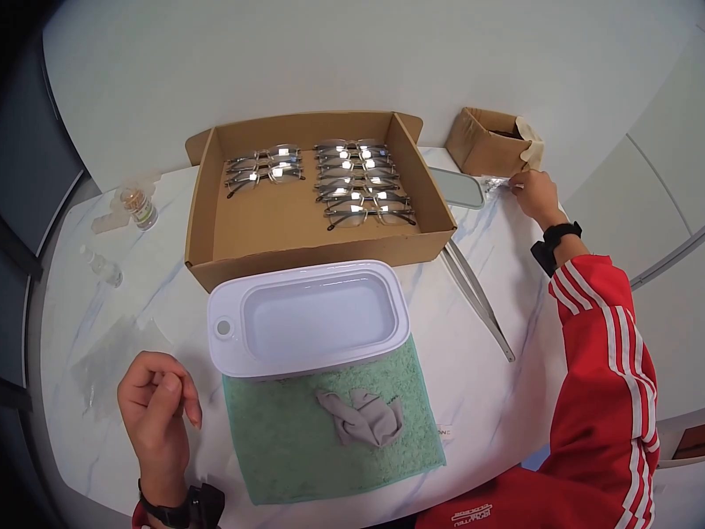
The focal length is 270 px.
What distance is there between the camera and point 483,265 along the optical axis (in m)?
0.395

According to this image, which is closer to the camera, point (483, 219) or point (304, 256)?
point (304, 256)

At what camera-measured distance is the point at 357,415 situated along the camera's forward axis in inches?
10.53

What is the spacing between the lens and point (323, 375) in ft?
0.994

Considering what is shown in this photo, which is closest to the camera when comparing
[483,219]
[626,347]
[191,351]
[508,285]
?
[626,347]

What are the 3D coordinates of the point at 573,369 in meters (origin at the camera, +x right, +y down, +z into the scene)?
(0.249, 0.123, 0.214)

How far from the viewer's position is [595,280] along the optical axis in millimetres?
231

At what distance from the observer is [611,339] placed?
0.615ft

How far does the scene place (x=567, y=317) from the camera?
0.273 m

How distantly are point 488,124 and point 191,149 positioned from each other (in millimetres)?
588

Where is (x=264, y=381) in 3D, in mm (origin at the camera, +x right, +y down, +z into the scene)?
(-108, 139, 292)

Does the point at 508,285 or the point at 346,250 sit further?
the point at 508,285

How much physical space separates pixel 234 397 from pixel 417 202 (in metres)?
0.373

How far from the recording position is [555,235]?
0.323 m

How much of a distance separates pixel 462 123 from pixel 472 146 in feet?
0.171

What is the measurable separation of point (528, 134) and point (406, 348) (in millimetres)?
514

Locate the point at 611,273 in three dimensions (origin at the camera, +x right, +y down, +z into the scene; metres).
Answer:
(0.335, 0.012, 0.231)

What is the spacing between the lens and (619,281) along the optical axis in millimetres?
222

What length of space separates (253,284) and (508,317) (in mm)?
351

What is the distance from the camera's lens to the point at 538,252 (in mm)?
377

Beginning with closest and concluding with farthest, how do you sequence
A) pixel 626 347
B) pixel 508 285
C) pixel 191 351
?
pixel 626 347, pixel 191 351, pixel 508 285

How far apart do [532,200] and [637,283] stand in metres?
1.474

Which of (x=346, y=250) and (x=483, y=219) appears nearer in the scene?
(x=346, y=250)
